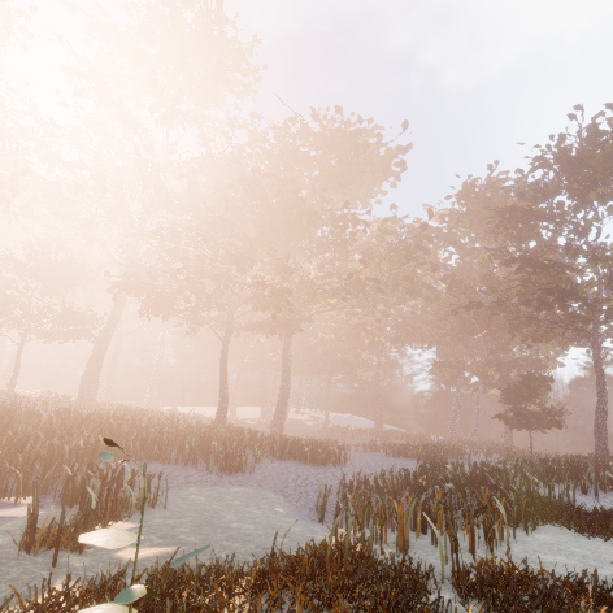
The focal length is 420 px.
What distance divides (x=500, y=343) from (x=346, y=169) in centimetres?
2911

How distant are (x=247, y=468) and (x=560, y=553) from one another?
15.5 metres

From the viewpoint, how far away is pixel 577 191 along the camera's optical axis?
102 feet

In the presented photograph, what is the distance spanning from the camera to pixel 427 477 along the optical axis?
18679mm

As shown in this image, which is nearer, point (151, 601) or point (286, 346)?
point (151, 601)

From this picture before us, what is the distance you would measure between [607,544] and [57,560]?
1173 cm

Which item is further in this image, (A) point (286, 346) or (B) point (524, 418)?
(A) point (286, 346)

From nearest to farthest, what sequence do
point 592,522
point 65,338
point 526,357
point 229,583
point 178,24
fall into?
point 229,583 → point 592,522 → point 65,338 → point 178,24 → point 526,357

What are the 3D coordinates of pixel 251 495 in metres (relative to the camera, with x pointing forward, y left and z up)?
(16.13, 2.11, -7.40)

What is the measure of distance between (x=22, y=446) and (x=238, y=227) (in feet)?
80.1

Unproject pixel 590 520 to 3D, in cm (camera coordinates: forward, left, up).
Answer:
(1193, -862, -647)

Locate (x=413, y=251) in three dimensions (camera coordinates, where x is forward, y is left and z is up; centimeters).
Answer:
(4167, -1094, 555)

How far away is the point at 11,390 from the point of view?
112 feet

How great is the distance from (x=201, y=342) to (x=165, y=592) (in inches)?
2240

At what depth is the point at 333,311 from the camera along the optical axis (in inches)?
1979

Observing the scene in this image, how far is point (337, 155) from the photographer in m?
42.4

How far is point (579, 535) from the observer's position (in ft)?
34.0

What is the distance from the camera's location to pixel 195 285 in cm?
3069

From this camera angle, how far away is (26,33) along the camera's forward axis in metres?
31.7

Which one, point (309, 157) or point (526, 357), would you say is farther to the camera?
point (526, 357)

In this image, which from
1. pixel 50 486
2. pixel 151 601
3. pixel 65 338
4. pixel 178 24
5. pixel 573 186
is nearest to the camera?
pixel 151 601

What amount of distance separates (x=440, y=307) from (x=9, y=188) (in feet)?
136

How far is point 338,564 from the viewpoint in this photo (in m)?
6.58
